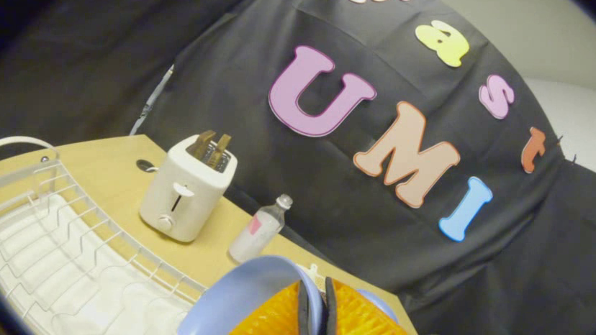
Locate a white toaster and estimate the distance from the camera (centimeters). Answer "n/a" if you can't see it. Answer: (187, 190), 36 cm
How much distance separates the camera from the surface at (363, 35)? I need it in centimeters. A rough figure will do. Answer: 73 cm.
